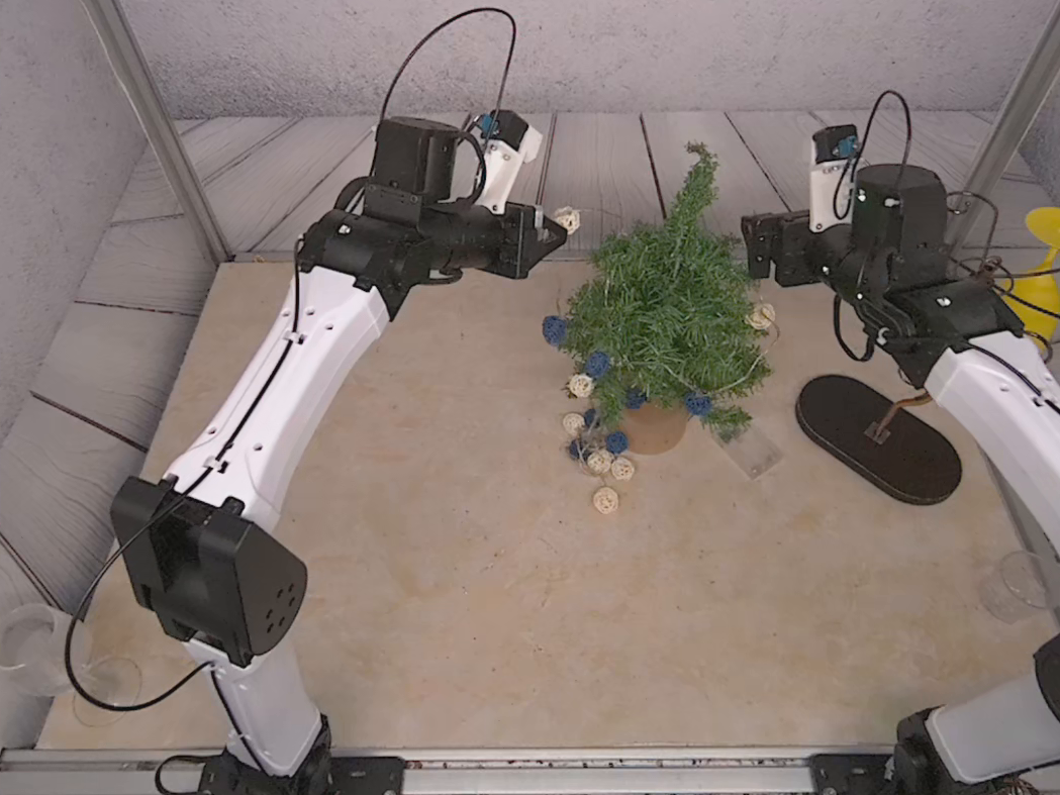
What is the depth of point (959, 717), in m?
0.617
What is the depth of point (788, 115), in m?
1.090
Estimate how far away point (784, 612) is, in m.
0.872
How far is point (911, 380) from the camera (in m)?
0.572
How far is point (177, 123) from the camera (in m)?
1.086
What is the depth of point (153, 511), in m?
0.454
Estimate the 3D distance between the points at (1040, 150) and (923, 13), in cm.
26.1
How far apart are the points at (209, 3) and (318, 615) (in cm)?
75.4
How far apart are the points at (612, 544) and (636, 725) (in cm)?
19.9
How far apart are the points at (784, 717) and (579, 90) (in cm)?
80.2
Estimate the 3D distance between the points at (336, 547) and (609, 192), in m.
0.649
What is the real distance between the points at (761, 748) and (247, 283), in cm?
96.1
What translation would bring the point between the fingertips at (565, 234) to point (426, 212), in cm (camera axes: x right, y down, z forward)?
-12.1, -0.6, -12.3
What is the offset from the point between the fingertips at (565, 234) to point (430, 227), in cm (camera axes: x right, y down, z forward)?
-11.6, 0.7, -13.0
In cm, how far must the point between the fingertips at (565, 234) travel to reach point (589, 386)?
20.8
